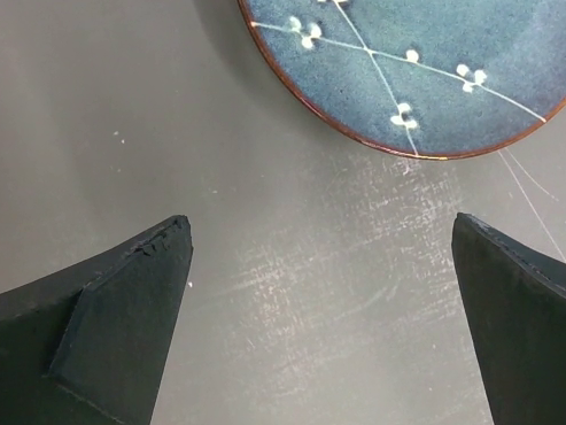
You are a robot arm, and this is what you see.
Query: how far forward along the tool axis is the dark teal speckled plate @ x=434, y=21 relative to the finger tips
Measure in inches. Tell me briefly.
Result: Looks like 5.3 in.
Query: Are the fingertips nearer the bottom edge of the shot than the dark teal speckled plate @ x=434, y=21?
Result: Yes.
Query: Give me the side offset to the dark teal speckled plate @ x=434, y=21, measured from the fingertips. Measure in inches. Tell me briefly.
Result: 2.4 in right, more or less.
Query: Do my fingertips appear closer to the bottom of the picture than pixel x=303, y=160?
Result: Yes.
